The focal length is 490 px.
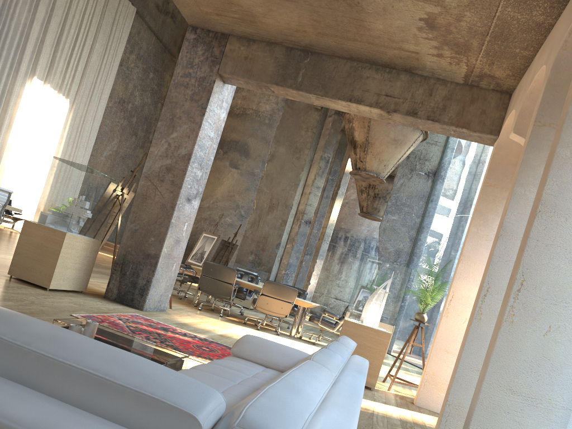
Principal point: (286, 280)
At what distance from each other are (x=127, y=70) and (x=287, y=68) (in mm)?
14517

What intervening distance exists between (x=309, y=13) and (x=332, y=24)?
290 mm

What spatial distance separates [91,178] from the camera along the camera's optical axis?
142ft

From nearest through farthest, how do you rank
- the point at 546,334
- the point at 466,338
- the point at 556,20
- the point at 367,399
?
the point at 546,334 → the point at 466,338 → the point at 556,20 → the point at 367,399

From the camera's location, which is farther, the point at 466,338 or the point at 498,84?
the point at 498,84

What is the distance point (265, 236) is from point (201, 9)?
7.70m

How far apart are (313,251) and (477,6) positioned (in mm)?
10032

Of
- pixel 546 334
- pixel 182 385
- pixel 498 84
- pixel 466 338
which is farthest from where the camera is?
pixel 498 84

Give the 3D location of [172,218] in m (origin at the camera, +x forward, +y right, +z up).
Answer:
(6.52, -1.51, 0.83)

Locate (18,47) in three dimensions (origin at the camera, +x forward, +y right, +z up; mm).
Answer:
(13408, -7300, 6383)

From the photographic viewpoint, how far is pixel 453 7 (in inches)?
180

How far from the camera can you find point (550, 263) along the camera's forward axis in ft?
9.74

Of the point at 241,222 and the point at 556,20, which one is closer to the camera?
the point at 556,20

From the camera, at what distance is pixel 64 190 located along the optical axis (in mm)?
44859

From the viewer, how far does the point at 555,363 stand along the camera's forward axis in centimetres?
293

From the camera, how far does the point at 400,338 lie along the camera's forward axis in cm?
4243

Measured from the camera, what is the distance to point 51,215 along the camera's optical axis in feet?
79.5

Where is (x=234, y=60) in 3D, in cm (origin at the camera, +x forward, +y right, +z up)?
(648, -68, 291)

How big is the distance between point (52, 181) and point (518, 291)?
4736 cm

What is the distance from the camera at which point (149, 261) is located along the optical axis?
21.4ft

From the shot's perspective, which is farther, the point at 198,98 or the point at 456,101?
the point at 198,98

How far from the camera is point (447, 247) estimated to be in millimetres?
43523

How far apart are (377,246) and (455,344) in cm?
1398
